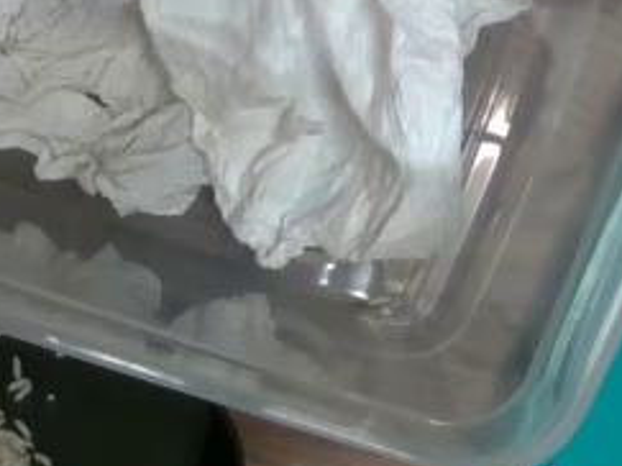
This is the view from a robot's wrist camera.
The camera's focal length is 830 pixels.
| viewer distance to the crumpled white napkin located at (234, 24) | 21.0 cm |
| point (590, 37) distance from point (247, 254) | 12.0 cm |
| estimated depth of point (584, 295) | 15.2 cm |
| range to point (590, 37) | 24.7 cm |
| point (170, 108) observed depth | 22.3 cm |
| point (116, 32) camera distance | 22.2 cm |
